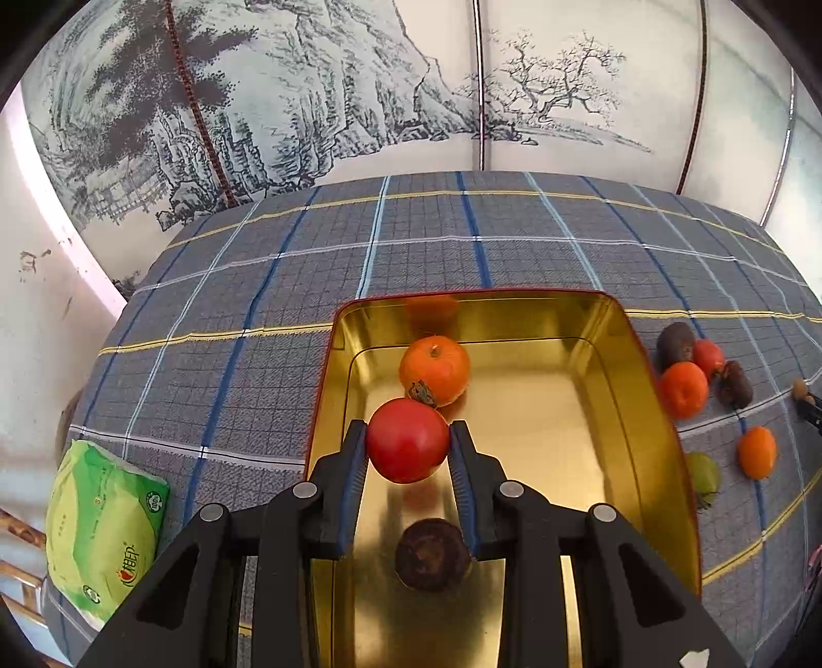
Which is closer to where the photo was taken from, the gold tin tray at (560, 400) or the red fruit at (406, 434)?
red fruit

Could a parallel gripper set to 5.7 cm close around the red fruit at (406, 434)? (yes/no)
Yes.

